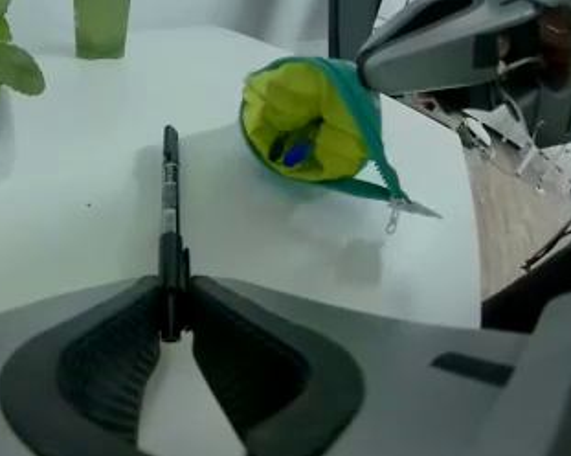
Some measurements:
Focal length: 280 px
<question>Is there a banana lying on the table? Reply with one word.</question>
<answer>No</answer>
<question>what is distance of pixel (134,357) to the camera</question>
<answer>~8.7 centimetres</answer>
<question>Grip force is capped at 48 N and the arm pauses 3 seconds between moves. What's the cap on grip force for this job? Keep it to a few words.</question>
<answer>48 N</answer>
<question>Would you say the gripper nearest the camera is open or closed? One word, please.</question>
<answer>Closed</answer>
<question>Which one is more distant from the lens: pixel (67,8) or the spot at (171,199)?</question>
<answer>pixel (67,8)</answer>
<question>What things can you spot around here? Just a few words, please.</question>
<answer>Marker, zippered pouch, green container, plant leaves, white table, grippers</answer>
